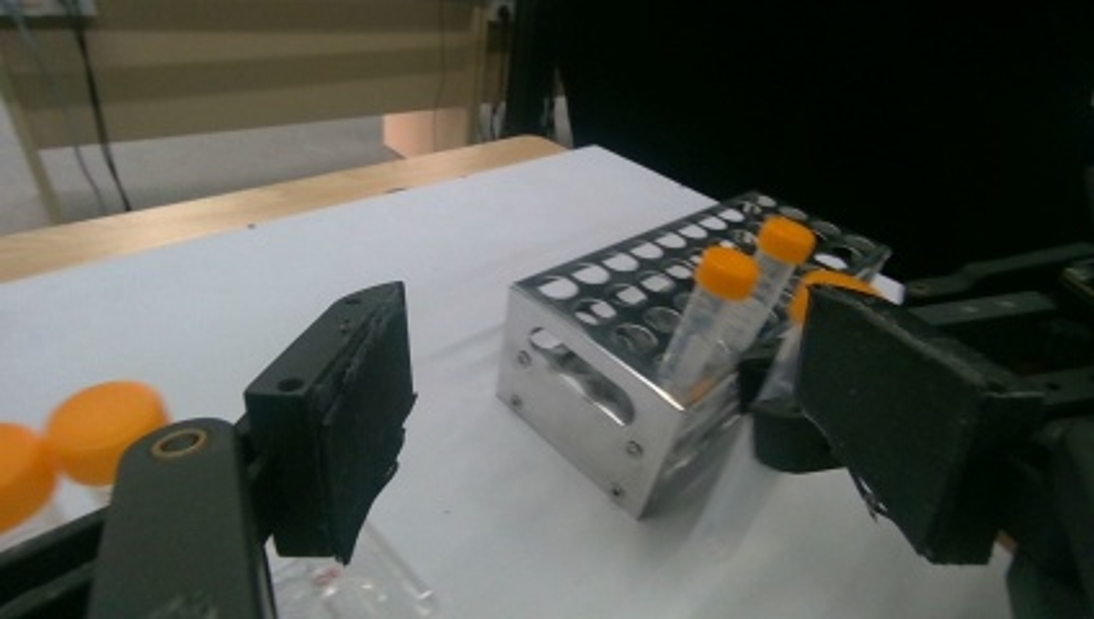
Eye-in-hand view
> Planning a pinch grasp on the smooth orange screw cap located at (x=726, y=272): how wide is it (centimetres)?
2.0 cm
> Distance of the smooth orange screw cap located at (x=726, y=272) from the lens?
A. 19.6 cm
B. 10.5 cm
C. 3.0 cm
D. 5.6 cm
A
